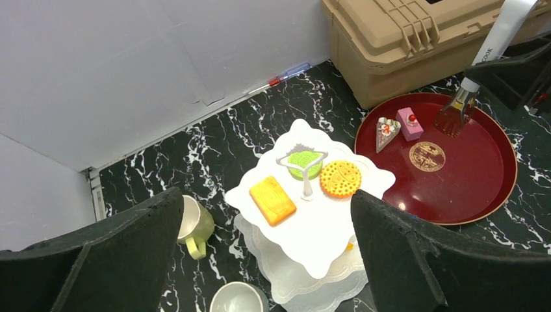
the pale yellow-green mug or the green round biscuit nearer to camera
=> the green round biscuit
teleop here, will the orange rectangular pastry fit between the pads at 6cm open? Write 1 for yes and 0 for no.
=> 1
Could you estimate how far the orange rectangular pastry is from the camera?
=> 33cm
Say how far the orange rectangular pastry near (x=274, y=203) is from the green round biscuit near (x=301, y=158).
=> 7cm
